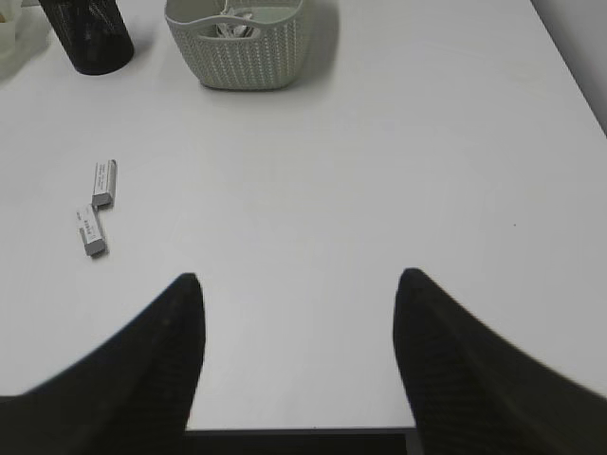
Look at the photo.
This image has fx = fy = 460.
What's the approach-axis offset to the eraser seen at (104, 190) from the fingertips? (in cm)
31.4 cm.

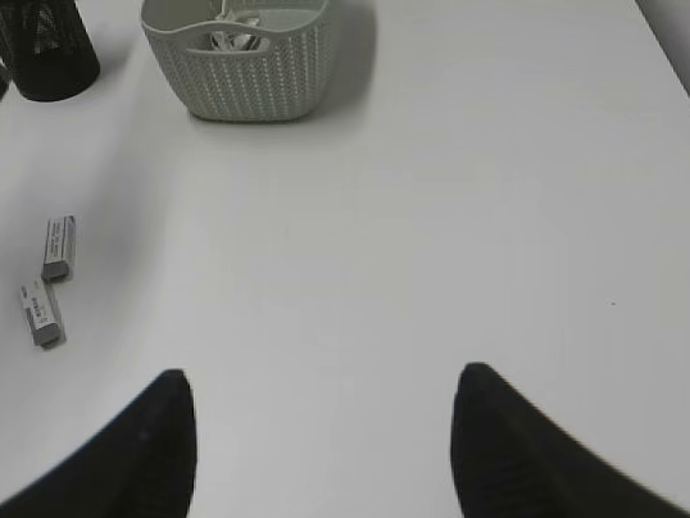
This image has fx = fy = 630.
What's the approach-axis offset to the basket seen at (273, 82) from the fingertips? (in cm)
41.2 cm.

